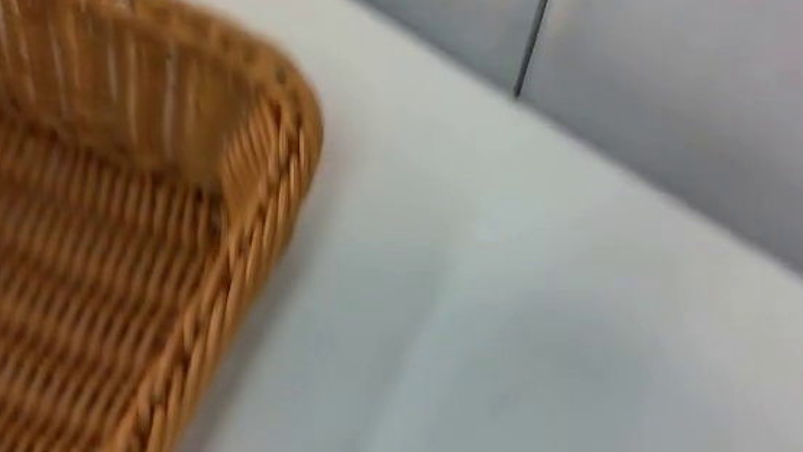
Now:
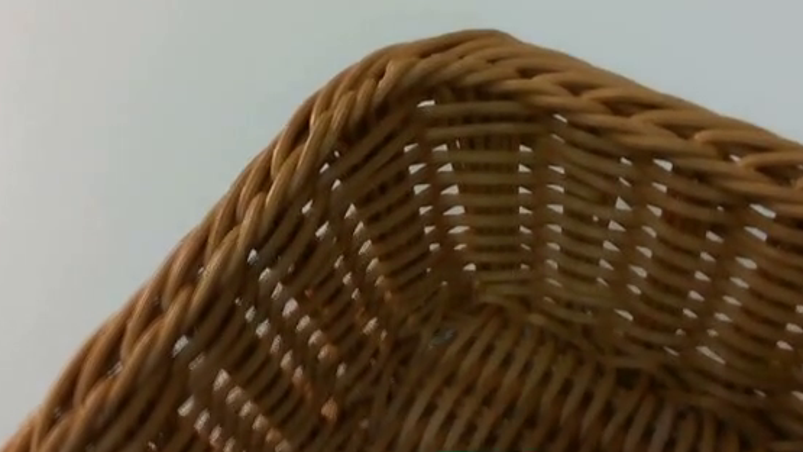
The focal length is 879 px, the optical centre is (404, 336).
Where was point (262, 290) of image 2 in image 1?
out of view
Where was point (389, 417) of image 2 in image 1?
out of view
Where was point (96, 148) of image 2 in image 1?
out of view
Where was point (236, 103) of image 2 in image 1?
out of view
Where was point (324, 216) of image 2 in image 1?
out of view
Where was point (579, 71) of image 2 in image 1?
out of view
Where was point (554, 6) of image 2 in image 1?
out of view
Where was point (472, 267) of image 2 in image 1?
out of view
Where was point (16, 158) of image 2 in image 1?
out of view
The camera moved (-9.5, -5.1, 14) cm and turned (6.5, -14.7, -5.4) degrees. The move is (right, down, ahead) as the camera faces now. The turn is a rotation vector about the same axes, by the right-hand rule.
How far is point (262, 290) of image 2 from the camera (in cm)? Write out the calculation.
Match in image 1: out of view, so can't triangulate
Depth: about 18.8 cm
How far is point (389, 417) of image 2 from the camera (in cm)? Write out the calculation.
Match in image 1: out of view, so can't triangulate
Depth: about 21.6 cm
